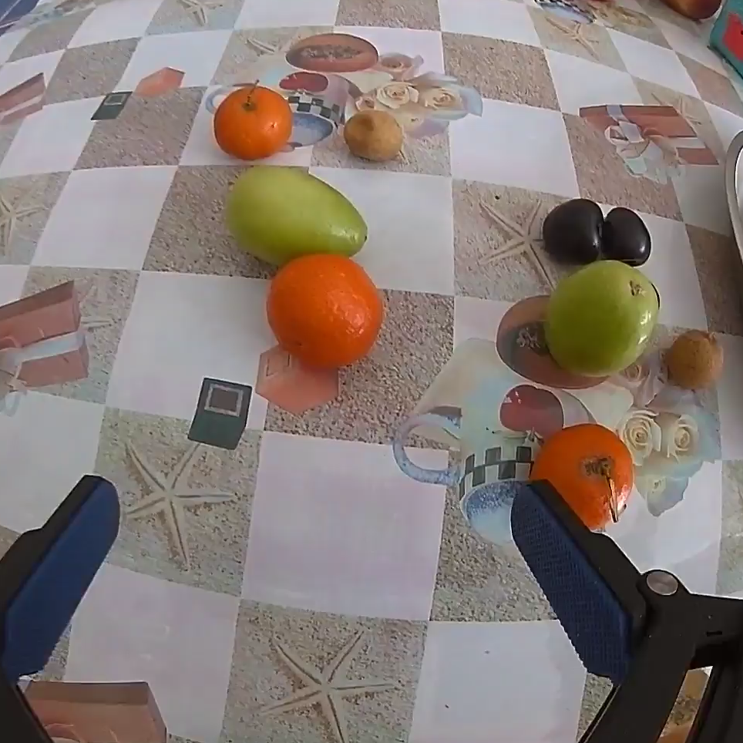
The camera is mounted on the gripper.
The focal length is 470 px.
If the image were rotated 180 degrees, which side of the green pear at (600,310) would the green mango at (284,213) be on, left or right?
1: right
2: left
1
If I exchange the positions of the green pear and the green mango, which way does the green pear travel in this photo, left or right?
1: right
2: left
2
